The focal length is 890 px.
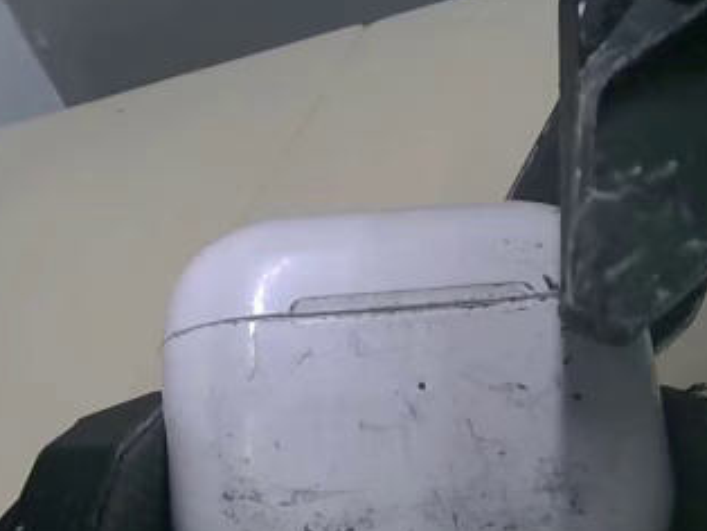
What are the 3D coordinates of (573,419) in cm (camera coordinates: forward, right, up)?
(8.1, 2.0, -1.4)

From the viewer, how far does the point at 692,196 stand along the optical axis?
0.238 feet

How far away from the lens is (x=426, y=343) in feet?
0.27

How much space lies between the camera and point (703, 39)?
0.07m

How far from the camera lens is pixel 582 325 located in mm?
80

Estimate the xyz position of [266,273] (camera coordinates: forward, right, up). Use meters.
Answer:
(0.085, -0.008, -0.001)

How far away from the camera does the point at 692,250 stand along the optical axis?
0.07m

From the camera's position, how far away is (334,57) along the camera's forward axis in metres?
0.59

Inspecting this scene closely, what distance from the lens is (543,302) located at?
8.5 centimetres

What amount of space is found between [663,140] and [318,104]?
0.47 metres

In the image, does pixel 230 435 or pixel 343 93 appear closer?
pixel 230 435

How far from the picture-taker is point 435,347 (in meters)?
0.08

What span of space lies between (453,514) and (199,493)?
0.076ft

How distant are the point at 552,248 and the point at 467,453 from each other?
2.2 centimetres

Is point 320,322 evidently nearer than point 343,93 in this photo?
Yes

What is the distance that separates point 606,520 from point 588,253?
25mm

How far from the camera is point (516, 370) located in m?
0.08

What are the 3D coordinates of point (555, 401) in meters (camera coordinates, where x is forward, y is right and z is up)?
(0.081, 0.018, -0.013)

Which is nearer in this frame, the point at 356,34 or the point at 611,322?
the point at 611,322

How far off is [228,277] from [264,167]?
0.40 metres

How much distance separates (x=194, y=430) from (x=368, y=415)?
1.6cm
